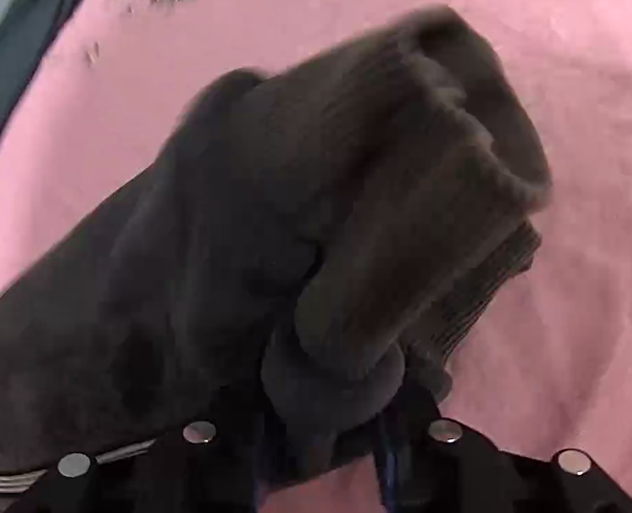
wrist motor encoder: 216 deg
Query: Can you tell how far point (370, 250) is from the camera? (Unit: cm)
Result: I'd say 7.9 cm.
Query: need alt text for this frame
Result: A dark grey garment with ribbed edges bunched up on pink fabric, with a black gripper at the bottom.
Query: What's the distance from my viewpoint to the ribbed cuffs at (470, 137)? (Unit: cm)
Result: The depth is 6.8 cm.
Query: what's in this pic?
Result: A black gripper is at a crumpled dark grey piece of clothing with ribbed edges, lying on a pink cloth surface.
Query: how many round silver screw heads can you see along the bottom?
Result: Four
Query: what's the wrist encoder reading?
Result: The wrist motor encoder reads 216 degrees.
